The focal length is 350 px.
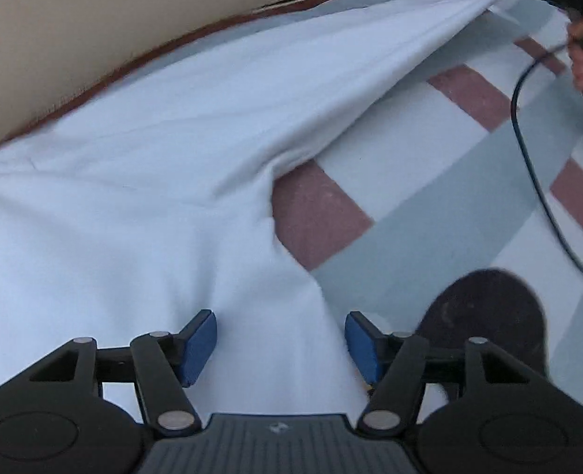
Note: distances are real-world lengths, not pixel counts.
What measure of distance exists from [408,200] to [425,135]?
0.200 feet

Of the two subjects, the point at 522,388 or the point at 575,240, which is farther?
the point at 575,240

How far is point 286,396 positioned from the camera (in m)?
0.142

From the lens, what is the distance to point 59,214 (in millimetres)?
173

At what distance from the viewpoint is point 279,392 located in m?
0.143

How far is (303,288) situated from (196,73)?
18.0 cm

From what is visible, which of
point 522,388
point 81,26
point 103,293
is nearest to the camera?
point 522,388

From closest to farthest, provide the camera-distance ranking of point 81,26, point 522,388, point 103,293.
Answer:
point 522,388, point 103,293, point 81,26

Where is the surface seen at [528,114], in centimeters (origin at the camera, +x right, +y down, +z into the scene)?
(21.4, -11.3, 24.8)

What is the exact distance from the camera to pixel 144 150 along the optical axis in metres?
0.196

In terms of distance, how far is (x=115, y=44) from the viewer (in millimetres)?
246

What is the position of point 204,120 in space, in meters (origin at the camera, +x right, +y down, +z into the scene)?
(-0.054, -0.074, 0.209)

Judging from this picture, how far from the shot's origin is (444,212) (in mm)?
193

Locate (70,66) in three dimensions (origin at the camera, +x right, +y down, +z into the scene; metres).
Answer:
(-0.187, -0.150, 0.230)

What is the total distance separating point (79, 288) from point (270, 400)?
0.109 meters

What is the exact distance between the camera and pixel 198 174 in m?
0.188

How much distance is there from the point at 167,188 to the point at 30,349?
117 mm

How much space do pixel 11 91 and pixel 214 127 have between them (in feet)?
0.634

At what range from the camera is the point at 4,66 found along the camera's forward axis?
185 mm

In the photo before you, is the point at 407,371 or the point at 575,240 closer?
the point at 407,371

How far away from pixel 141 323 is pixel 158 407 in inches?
3.72

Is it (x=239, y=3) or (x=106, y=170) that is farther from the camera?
(x=239, y=3)

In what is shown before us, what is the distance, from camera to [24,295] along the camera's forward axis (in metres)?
0.149
